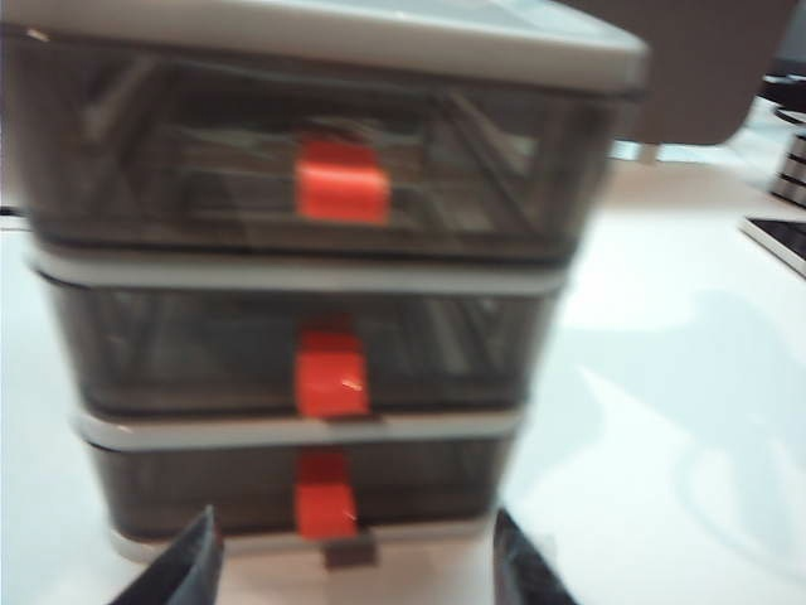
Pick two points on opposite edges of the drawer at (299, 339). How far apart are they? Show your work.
True size ≈ 12.1 cm
Opposite edges: (65, 338), (540, 341)
Size in pixels = √((540 − 65)² + (341 − 338)²) = 475 px
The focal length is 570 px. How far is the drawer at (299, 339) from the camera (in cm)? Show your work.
Depth = focal length × true size ÷ size in pixels = 570 × 12.1 ÷ 475 = 14.5 cm
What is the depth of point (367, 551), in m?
0.187
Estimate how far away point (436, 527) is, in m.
0.196
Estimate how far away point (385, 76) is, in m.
0.110
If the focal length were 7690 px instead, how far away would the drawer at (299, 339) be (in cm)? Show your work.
Depth = focal length × true size ÷ size in pixels = 7690 × 12.1 ÷ 475 = 195.9 cm
